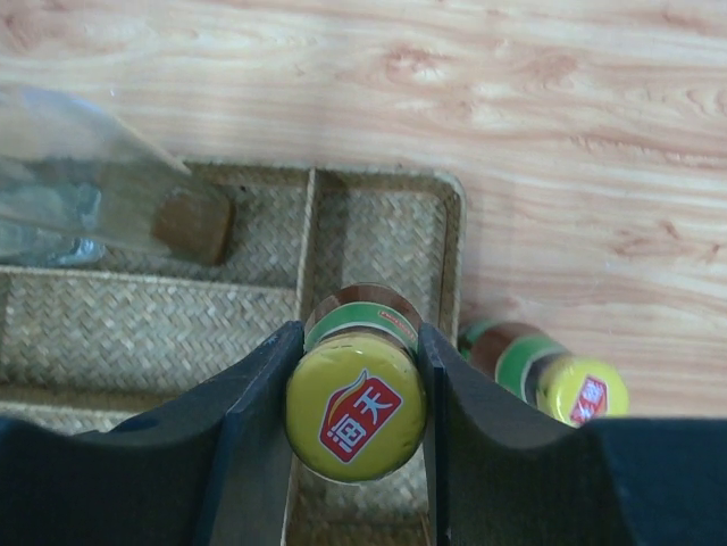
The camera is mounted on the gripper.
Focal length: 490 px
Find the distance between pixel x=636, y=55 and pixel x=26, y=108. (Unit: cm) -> approximately 41.7 centimeters
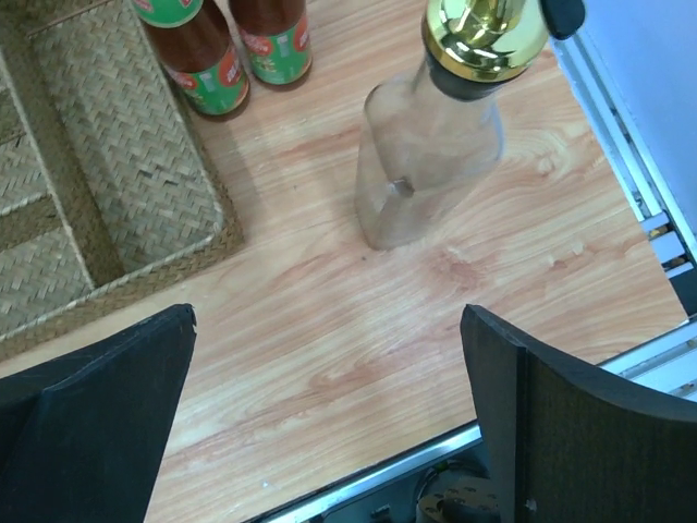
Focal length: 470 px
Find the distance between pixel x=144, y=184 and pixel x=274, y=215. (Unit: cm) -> approximately 11.1 centimeters
